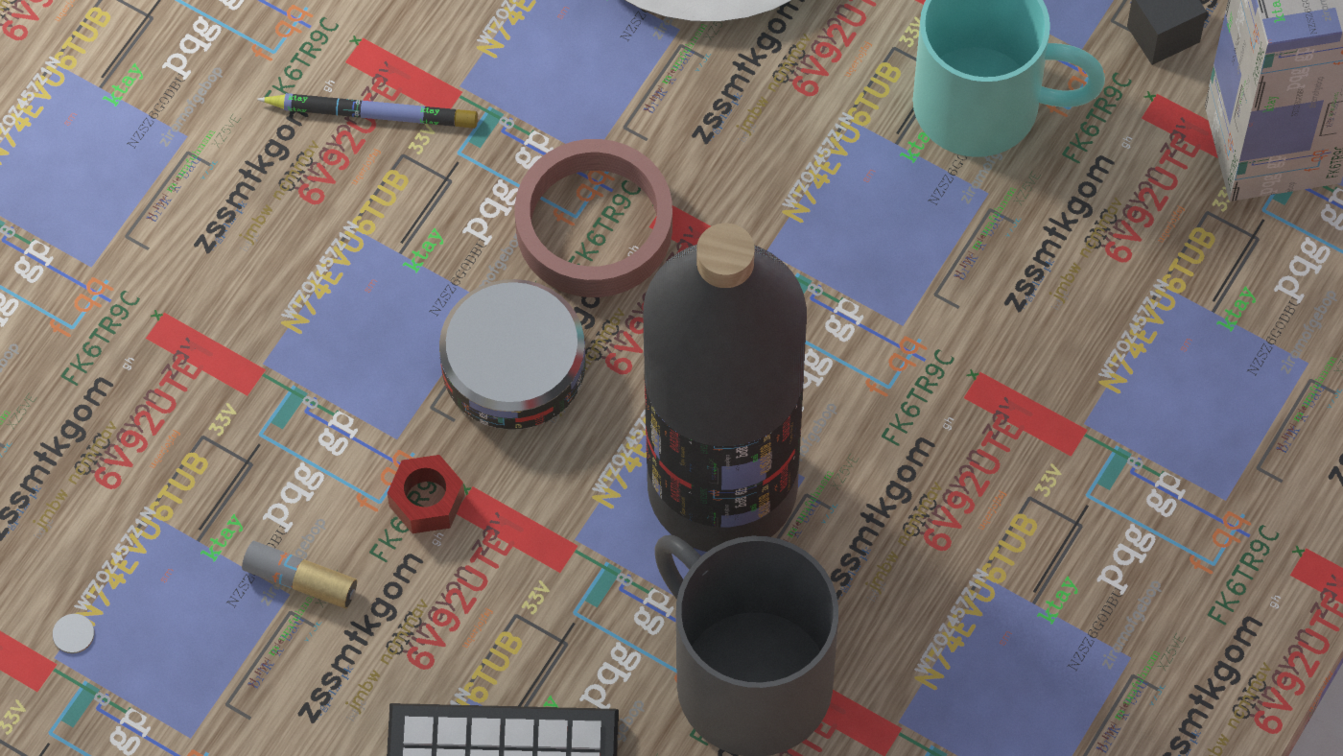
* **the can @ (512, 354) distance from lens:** 2.57 meters
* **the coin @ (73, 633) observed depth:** 2.54 meters
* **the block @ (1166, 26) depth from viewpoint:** 2.66 meters
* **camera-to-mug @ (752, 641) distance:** 2.53 meters
